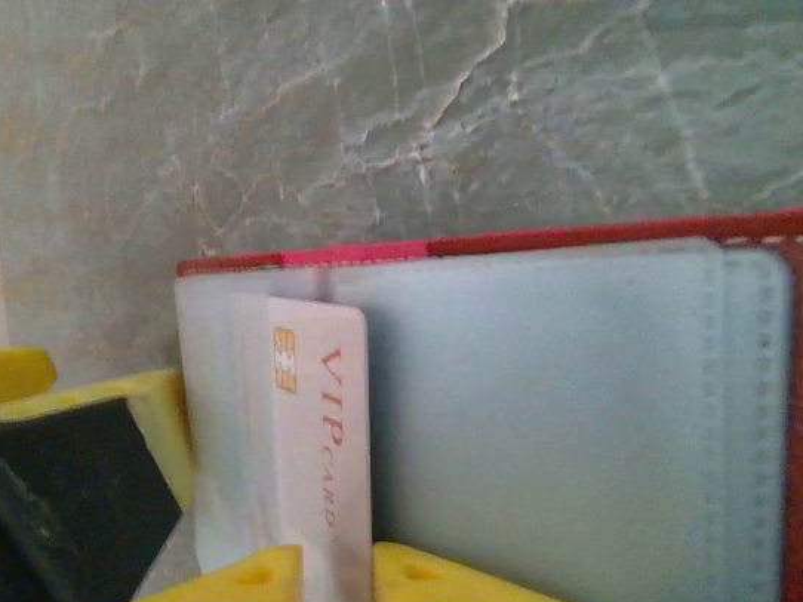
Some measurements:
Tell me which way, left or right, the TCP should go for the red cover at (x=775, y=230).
Right, judging by the image.
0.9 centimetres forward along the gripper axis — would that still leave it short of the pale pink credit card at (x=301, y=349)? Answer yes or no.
Yes.
